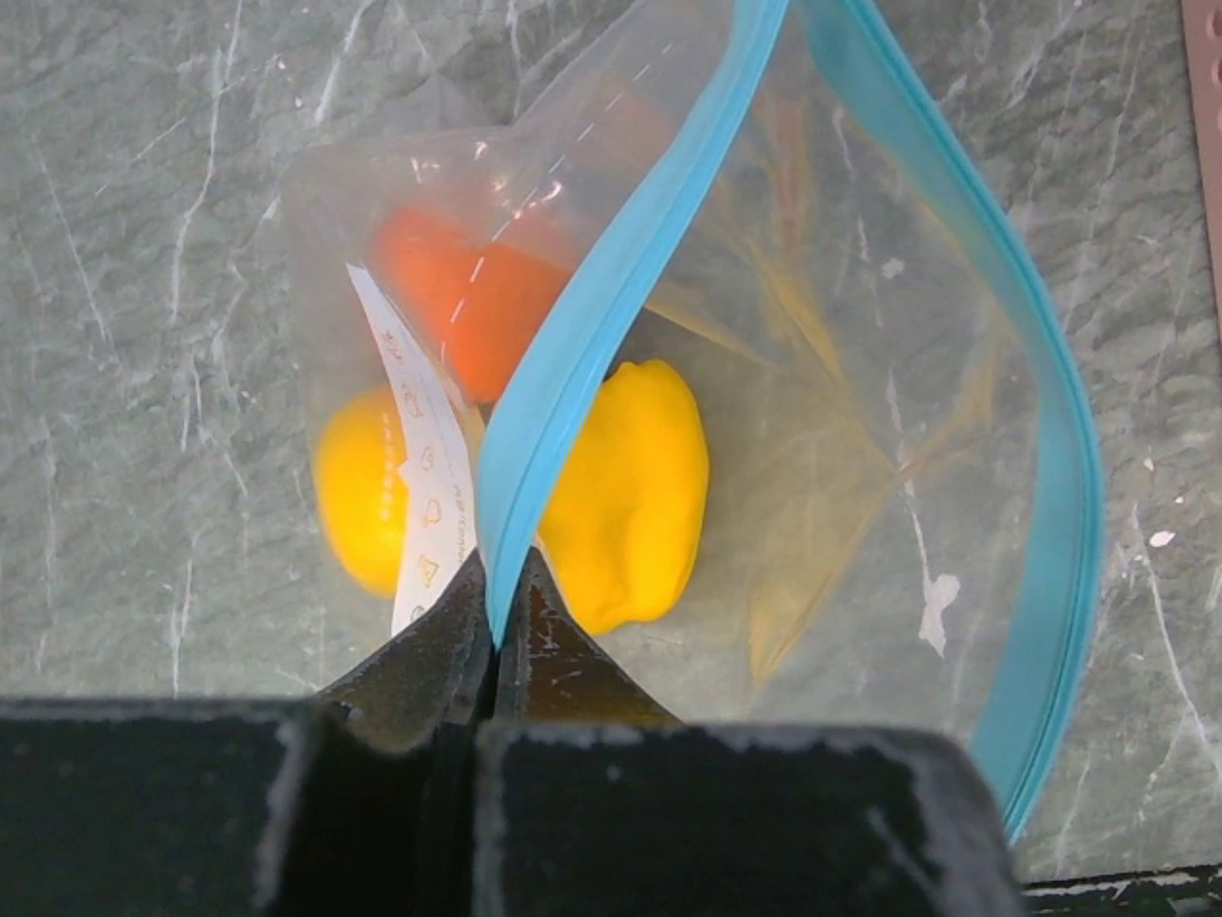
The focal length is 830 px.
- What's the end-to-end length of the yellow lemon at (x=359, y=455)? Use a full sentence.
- Based on the photo, the length of the yellow lemon at (x=359, y=455) is estimated at 0.066 m.
